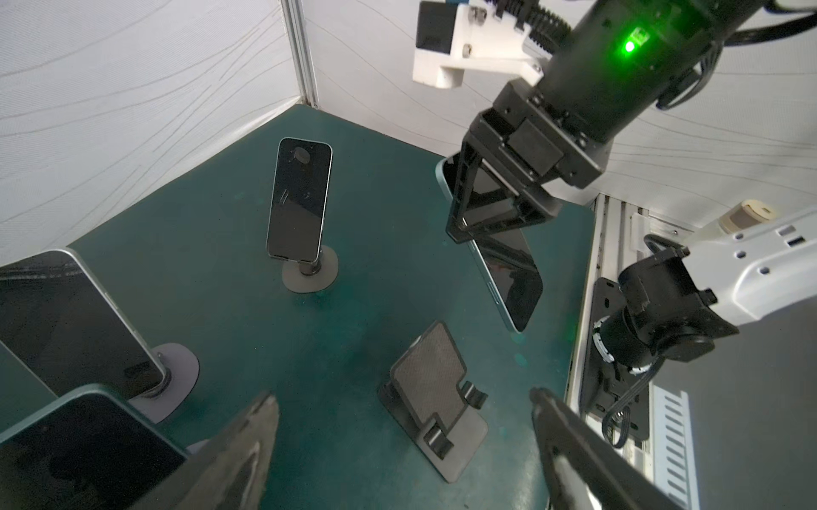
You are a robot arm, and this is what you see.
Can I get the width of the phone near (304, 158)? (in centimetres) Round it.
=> 7 centimetres.
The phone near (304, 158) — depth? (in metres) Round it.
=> 0.36 metres.
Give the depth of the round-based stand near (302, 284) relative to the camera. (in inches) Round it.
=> 16 inches.
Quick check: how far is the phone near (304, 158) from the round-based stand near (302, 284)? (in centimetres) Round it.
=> 16 centimetres.
